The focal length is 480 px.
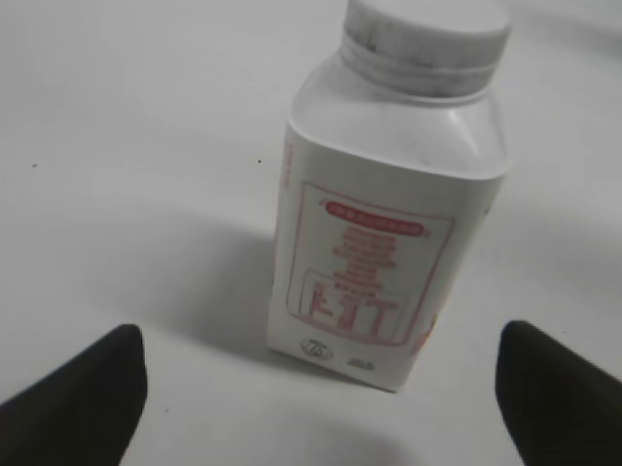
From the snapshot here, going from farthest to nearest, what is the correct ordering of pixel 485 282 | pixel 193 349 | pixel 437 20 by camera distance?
pixel 485 282 > pixel 193 349 > pixel 437 20

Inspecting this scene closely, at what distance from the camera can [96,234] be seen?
198mm

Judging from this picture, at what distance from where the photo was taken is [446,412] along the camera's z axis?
16.4 centimetres

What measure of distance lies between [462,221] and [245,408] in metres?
0.091

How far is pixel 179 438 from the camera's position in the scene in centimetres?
14.5

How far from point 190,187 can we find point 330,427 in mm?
127

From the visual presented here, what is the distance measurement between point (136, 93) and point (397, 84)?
212 millimetres

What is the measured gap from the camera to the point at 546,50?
16.66 inches

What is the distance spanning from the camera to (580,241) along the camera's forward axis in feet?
0.792

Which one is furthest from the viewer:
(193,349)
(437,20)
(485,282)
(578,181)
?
(578,181)

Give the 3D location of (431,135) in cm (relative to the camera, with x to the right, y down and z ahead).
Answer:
(2.8, -1.9, 11.0)

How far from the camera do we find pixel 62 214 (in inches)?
8.00

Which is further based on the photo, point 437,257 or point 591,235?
point 591,235

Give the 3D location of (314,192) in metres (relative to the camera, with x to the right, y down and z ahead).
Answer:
(0.001, -0.006, 0.121)

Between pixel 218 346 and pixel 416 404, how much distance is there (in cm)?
7.1

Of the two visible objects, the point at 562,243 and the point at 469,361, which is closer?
the point at 469,361

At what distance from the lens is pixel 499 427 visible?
0.163m

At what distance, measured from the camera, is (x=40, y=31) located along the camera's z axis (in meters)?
0.313

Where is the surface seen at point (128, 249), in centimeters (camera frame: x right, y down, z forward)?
(-7.4, 1.3, 19.5)

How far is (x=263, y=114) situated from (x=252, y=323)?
0.146 metres

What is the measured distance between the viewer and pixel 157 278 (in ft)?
0.612

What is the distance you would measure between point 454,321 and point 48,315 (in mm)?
151

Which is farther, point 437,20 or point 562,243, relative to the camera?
point 562,243
